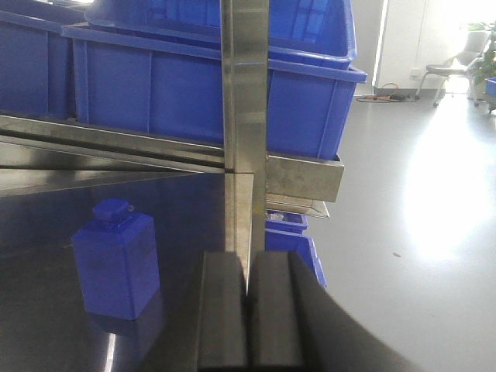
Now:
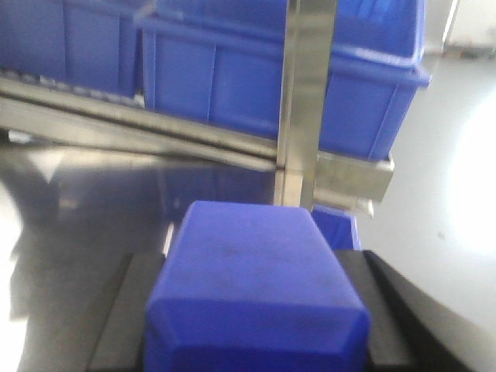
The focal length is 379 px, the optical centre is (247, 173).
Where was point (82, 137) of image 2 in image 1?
[5, 159]
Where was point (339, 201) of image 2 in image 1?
[294, 207]
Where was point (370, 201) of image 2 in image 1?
[324, 203]
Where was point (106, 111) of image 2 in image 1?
[33, 129]
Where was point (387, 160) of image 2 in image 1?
[337, 159]
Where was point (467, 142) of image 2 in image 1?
[408, 171]
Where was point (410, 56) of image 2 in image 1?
[345, 55]
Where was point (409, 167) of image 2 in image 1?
[359, 197]
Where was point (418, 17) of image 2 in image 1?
[348, 22]
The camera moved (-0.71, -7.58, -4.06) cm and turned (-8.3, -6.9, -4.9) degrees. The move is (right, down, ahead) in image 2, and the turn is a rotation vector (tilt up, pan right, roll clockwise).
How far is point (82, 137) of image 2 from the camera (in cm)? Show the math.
In image 1: (5, 159)
Lens distortion: small
Without the rotation = (5, 159) rotated by (8.3, 6.9, 4.9) degrees = (65, 88)
Parallax in y = 88 - 137 = -49 px
Pixels from centre = 88 - 173 = -85 px
Depth = (focal length · move down - pixels from centre · move ahead) / parallax = (379 · (-7.58) - (-85) · (-4.06)) / (-49) = (-2872.82 - 345.1) / (-49) = -3217.92 / (-49) = 65.7 cm
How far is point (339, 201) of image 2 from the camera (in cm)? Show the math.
In image 1: (294, 207)
Lens distortion: small
Without the rotation = (294, 207) rotated by (8.3, 6.9, 4.9) degrees = (340, 158)
Parallax in y = 158 - 201 = -43 px
Pixels from centre = 158 - 173 = -15 px
Depth = (focal length · move down - pixels from centre · move ahead) / parallax = (379 · (-7.58) - (-15) · (-4.06)) / (-43) = (-2872.82 - 60.9) / (-43) = -2933.72 / (-43) = 68.2 cm
